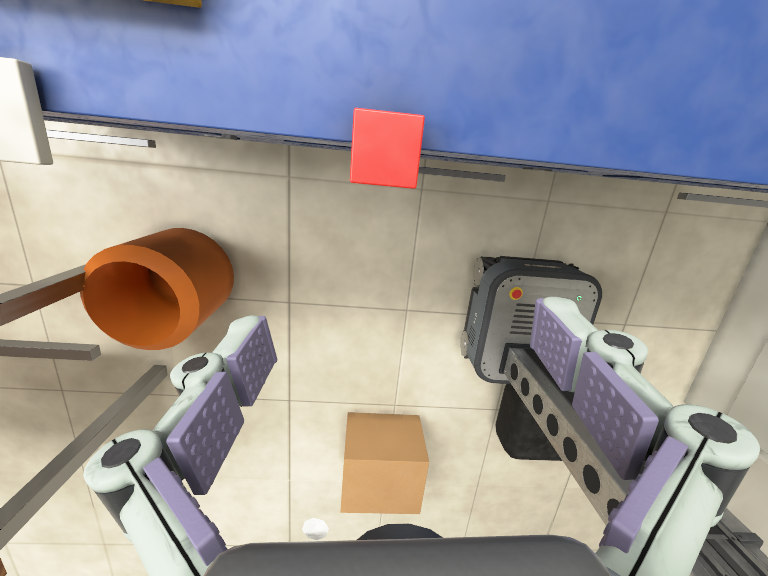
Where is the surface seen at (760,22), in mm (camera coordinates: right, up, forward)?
(337, 237, 301)

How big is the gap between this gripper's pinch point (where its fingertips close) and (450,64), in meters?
0.276

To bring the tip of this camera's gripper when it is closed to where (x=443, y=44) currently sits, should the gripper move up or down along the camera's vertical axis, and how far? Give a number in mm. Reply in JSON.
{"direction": "up", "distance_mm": 231}

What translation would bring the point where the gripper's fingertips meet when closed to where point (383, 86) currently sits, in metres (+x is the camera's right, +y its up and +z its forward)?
(-0.007, 0.199, 0.165)

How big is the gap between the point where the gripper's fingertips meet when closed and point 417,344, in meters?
1.401

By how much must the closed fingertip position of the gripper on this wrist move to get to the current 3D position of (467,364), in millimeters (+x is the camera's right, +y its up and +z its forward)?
(380, -337, 1421)

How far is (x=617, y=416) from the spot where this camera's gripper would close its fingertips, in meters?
0.077

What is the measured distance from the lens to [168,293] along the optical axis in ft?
4.448

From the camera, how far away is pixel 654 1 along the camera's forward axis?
0.292 metres

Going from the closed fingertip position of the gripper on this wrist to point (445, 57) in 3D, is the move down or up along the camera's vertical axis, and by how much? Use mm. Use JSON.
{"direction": "up", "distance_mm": 221}

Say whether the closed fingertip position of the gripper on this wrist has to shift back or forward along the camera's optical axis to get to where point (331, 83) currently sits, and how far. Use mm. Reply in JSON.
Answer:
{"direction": "forward", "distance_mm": 163}

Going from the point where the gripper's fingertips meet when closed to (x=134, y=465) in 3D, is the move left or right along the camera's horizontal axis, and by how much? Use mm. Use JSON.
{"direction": "left", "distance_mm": 63}

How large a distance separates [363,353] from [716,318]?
1.620 m

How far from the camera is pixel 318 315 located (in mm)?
1441

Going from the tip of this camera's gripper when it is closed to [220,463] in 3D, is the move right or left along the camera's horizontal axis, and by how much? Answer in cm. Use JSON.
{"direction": "left", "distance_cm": 5.5}

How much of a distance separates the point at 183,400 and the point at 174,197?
1.413 m

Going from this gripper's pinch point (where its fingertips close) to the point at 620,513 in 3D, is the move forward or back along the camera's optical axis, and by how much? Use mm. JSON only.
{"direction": "back", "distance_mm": 79}

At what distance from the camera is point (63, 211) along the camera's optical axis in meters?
1.250

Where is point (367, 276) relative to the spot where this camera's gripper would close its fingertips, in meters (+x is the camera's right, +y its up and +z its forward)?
(-0.075, 0.064, 1.253)

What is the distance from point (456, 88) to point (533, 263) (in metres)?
1.080
